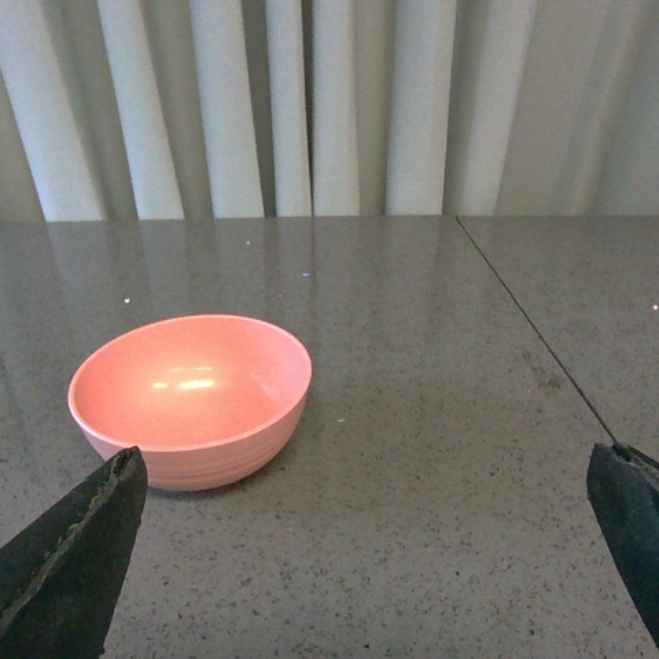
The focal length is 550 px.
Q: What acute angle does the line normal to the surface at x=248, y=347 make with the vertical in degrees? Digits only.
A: 80
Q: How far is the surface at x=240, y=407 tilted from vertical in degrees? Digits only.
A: 80
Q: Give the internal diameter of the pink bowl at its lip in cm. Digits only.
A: 13
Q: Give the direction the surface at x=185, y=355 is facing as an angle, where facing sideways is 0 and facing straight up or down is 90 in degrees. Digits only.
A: 18
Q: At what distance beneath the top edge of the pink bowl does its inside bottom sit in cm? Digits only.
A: 5
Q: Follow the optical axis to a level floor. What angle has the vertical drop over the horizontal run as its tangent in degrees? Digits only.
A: 29
